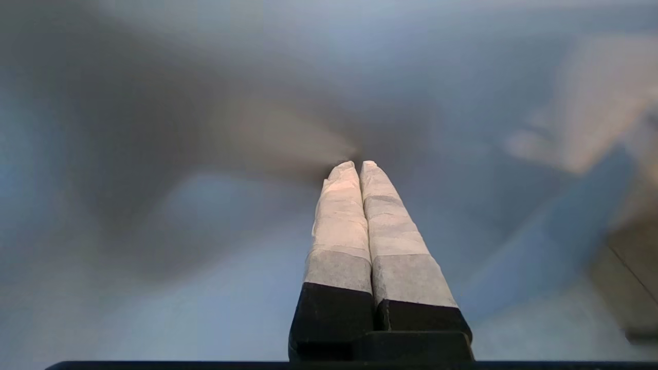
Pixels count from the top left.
Prompt: What depth does the camera see the spot at (508, 328) at?
Response: 37.8 inches

Prompt: Please verify whether the lens is less than 20 inches from the spot at (552, 308).
Response: no

Prompt: How far does the spot at (522, 333) lie from the point of view of this shot?
Response: 37.1 inches

